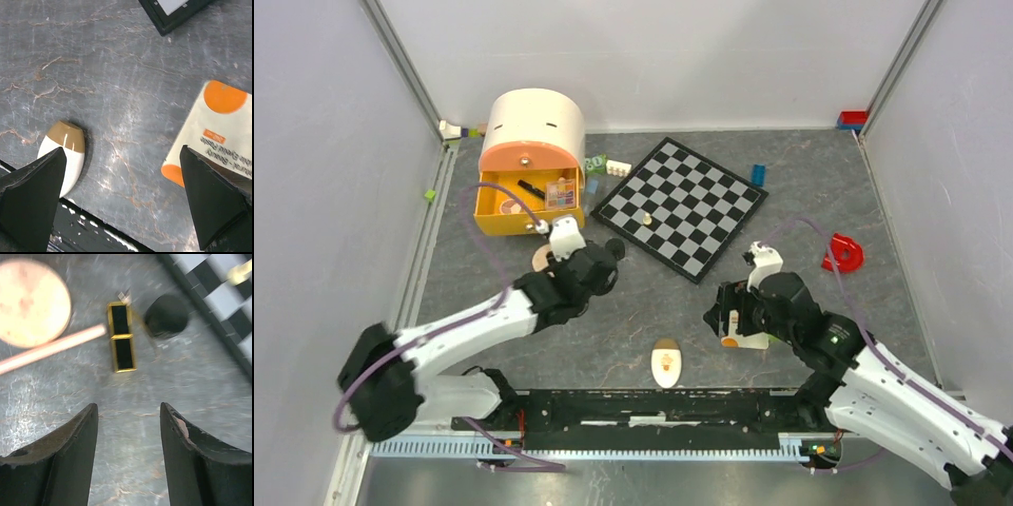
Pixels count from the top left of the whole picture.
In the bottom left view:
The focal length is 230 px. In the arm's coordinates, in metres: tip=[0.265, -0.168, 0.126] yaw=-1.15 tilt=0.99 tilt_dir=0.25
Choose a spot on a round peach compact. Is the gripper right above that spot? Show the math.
Round peach compact: at (24, 301)
Going straight down, the gripper lands at: (105, 405)
Offset right in the picture ~ -0.085 m
Offset up in the picture ~ 0.106 m
Picture right, in the arm's axes = (cos(yaw), sin(yaw)) = (cos(-1.15), sin(-1.15)) = (0.408, -0.913)
Picture up, in the arm's axes = (-sin(yaw), cos(yaw)) = (0.913, 0.408)
Move = offset right * picture right + offset up * picture up = -0.085 * (0.408, -0.913) + 0.106 * (0.913, 0.408) = (0.062, 0.121) m
New position = tip + move = (0.265, -0.168) + (0.062, 0.121) = (0.327, -0.047) m
Length of the move = sqrt(0.062**2 + 0.121**2) = 0.136 m
Lined up (within 0.02 m)? 0.136 >= 0.02, so no
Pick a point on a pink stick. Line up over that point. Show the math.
Pink stick: at (44, 351)
Going straight down, the gripper lands at: (105, 405)
Offset right in the picture ~ -0.065 m
Offset up in the picture ~ 0.056 m
Picture right, in the arm's axes = (cos(yaw), sin(yaw)) = (cos(-1.15), sin(-1.15)) = (0.408, -0.913)
Picture up, in the arm's axes = (-sin(yaw), cos(yaw)) = (0.913, 0.408)
Move = offset right * picture right + offset up * picture up = -0.065 * (0.408, -0.913) + 0.056 * (0.913, 0.408) = (0.025, 0.082) m
New position = tip + move = (0.265, -0.168) + (0.025, 0.082) = (0.290, -0.086) m
Length of the move = sqrt(0.025**2 + 0.082**2) = 0.086 m
Already lined up (within 0.02 m)? 0.086 >= 0.02, so no
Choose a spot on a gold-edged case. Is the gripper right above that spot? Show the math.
Gold-edged case: at (121, 336)
Going straight down, the gripper lands at: (105, 405)
Offset right in the picture ~ 0.014 m
Offset up in the picture ~ 0.073 m
Picture right, in the arm's axes = (cos(yaw), sin(yaw)) = (cos(-1.15), sin(-1.15)) = (0.408, -0.913)
Picture up, in the arm's axes = (-sin(yaw), cos(yaw)) = (0.913, 0.408)
Move = offset right * picture right + offset up * picture up = 0.014 * (0.408, -0.913) + 0.073 * (0.913, 0.408) = (0.072, 0.017) m
New position = tip + move = (0.265, -0.168) + (0.072, 0.017) = (0.337, -0.151) m
Length of the move = sqrt(0.072**2 + 0.017**2) = 0.074 m
Lined up (within 0.02 m)? 0.074 >= 0.02, so no
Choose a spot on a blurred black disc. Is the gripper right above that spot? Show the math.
Blurred black disc: at (166, 316)
Going straight down, the gripper lands at: (105, 405)
Offset right in the picture ~ 0.061 m
Offset up in the picture ~ 0.094 m
Picture right, in the arm's axes = (cos(yaw), sin(yaw)) = (cos(-1.15), sin(-1.15)) = (0.408, -0.913)
Picture up, in the arm's axes = (-sin(yaw), cos(yaw)) = (0.913, 0.408)
Move = offset right * picture right + offset up * picture up = 0.061 * (0.408, -0.913) + 0.094 * (0.913, 0.408) = (0.111, -0.017) m
New position = tip + move = (0.265, -0.168) + (0.111, -0.017) = (0.376, -0.185) m
Length of the move = sqrt(0.111**2 + (-0.017)**2) = 0.112 m
Lined up (within 0.02 m)? 0.112 >= 0.02, so no
